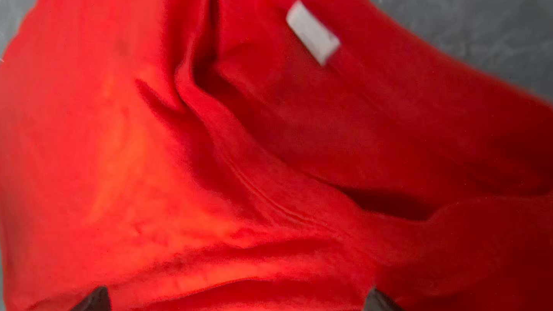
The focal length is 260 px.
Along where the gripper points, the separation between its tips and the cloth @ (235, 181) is 2 inches.
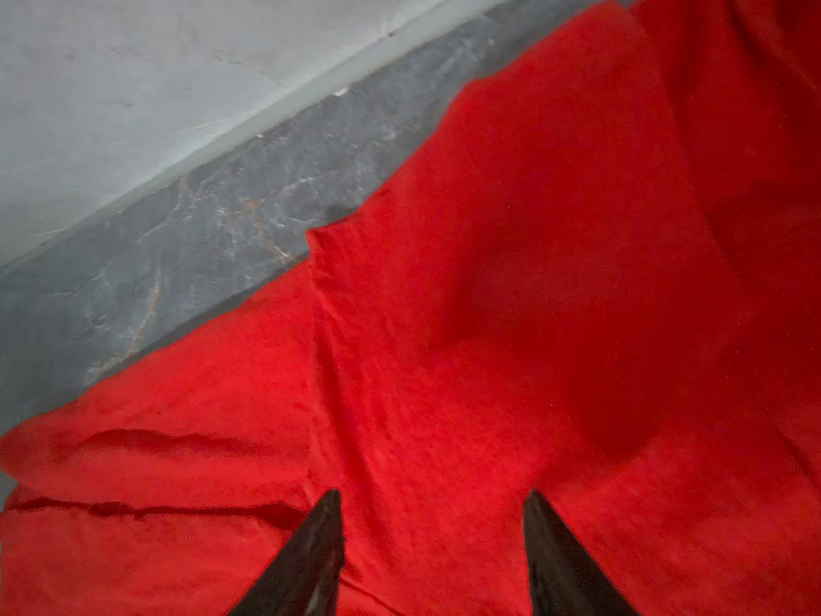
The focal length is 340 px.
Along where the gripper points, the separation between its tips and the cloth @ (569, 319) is 2 inches.
